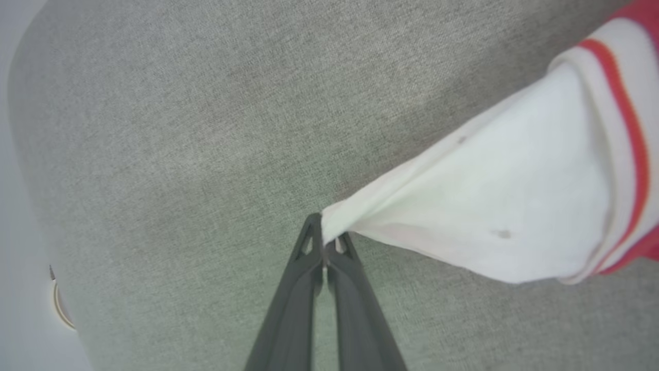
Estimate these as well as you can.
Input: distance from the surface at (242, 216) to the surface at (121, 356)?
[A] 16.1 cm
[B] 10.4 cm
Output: A
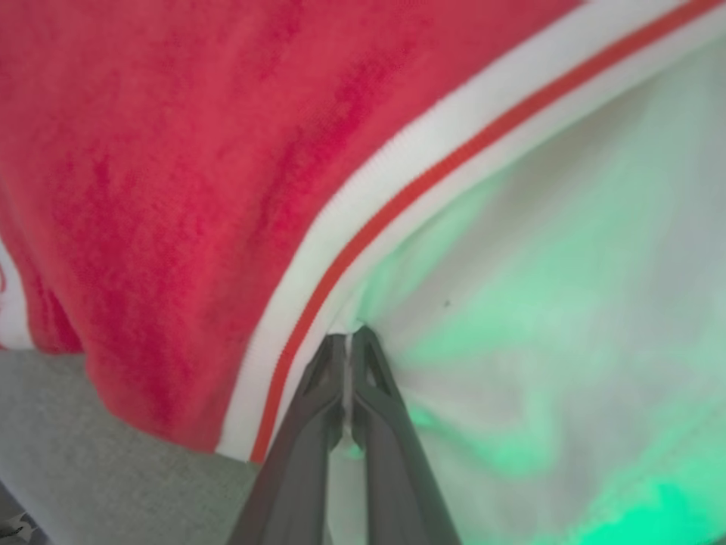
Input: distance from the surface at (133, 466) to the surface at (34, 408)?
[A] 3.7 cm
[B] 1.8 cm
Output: A
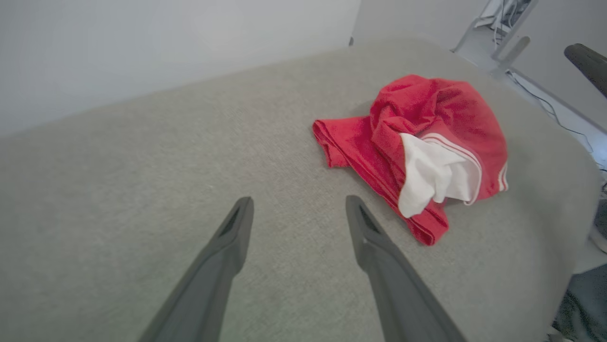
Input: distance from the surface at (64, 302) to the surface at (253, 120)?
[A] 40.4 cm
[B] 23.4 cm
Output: B
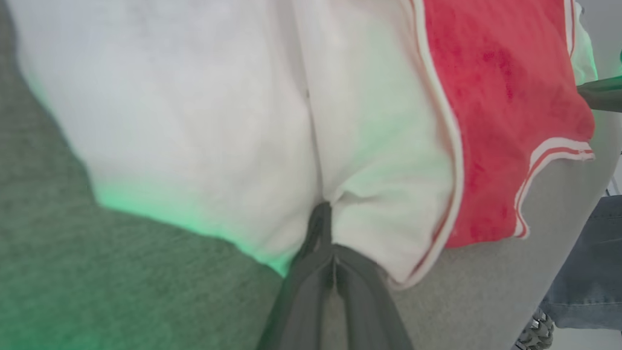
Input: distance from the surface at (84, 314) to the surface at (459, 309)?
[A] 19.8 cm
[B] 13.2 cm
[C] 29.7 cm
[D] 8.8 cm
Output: B
